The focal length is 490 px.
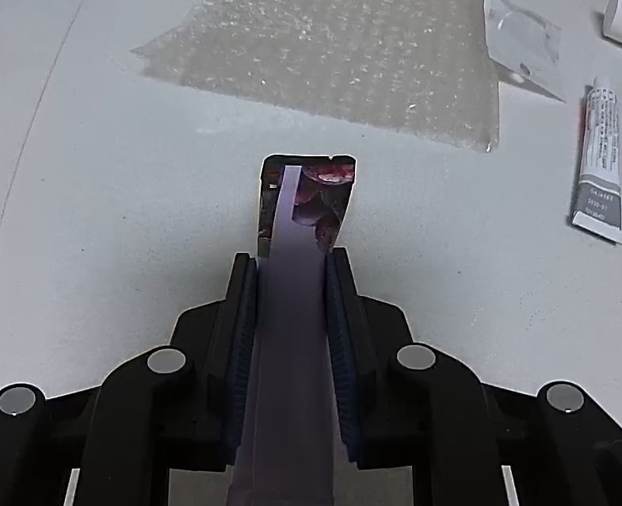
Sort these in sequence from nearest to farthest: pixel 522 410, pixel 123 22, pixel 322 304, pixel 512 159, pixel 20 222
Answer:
1. pixel 522 410
2. pixel 322 304
3. pixel 20 222
4. pixel 512 159
5. pixel 123 22

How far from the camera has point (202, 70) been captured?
0.237m

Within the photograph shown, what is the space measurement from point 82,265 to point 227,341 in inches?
4.87

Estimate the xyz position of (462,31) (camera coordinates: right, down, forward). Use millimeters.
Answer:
(94, -131, 265)

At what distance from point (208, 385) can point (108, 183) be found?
153 millimetres

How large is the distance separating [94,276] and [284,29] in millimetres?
171

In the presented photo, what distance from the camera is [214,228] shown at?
195mm

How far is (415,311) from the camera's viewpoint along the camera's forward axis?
0.183 metres

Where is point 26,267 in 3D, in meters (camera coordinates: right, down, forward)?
(-0.118, 0.011, 0.180)

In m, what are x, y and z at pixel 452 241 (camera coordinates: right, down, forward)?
(0.059, -0.003, 0.198)

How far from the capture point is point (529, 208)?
0.208m

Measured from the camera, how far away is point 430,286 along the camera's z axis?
18.8 cm

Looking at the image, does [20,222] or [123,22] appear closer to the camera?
[20,222]

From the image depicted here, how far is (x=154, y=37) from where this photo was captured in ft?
0.818

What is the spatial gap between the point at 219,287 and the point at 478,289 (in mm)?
101

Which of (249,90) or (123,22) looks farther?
(123,22)

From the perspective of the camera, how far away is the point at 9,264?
18.0 centimetres

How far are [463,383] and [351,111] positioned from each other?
178mm

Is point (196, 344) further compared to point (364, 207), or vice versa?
point (364, 207)

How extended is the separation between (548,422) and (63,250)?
18.4cm

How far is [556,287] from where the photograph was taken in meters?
0.190

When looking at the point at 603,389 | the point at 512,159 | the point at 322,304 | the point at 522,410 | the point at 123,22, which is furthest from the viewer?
the point at 123,22

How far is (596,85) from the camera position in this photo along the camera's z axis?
0.775ft
